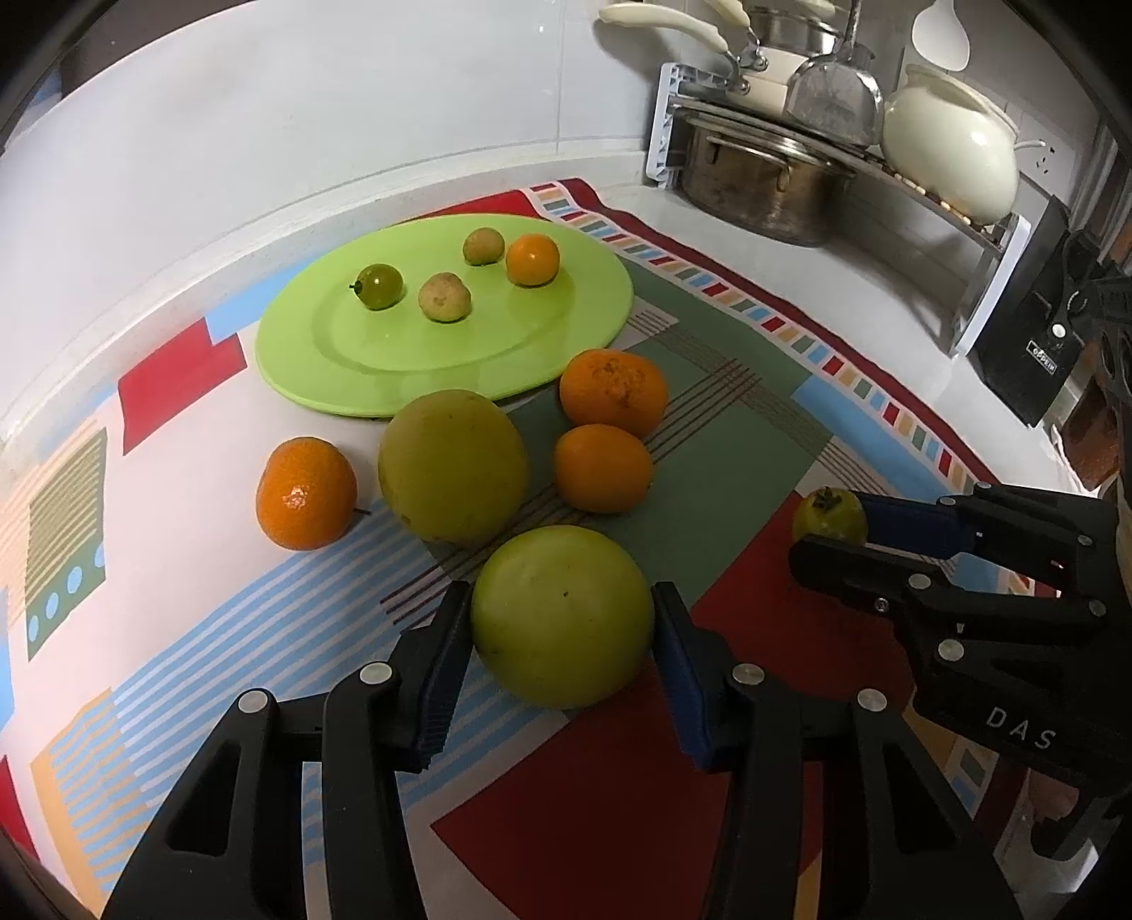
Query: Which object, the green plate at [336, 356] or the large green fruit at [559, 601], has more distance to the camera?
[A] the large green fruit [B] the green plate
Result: B
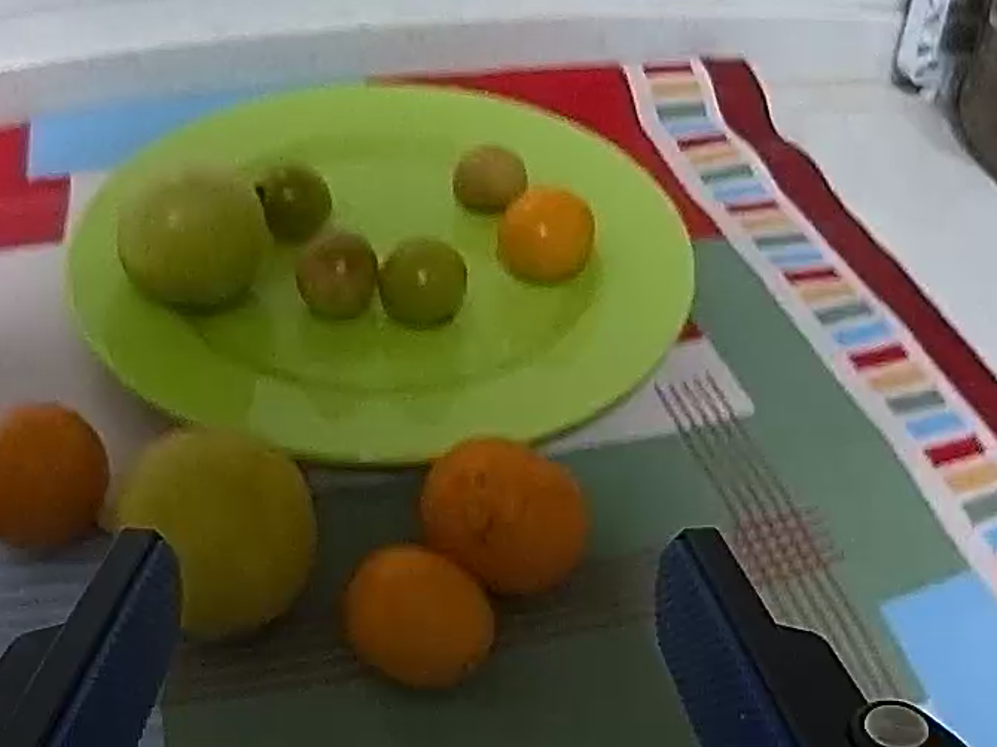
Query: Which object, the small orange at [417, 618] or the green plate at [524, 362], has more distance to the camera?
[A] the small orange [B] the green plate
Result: B
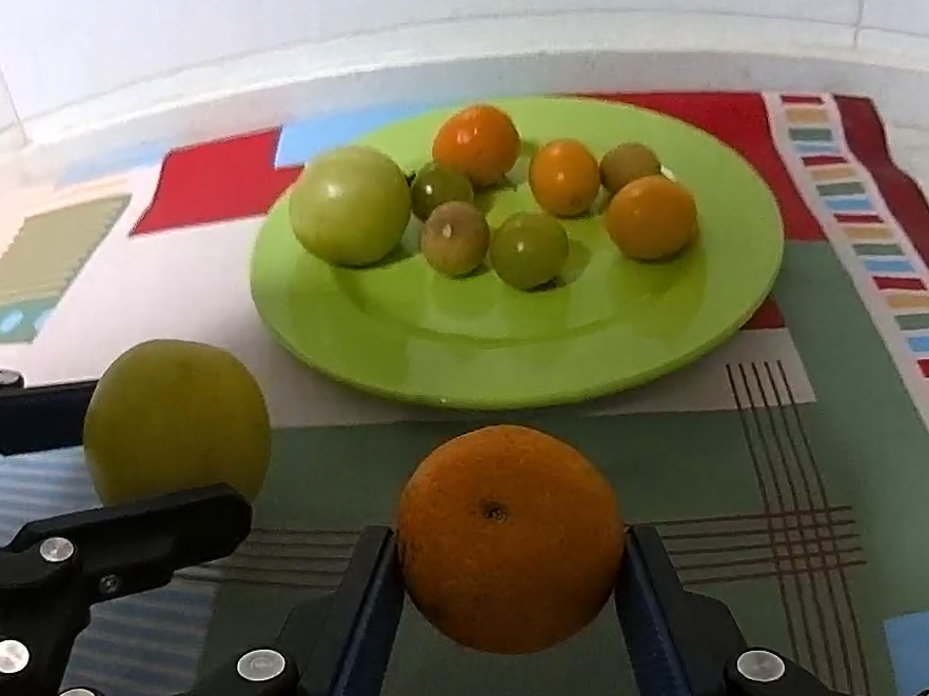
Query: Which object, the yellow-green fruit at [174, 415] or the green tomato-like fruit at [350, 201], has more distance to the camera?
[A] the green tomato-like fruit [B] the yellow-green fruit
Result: A
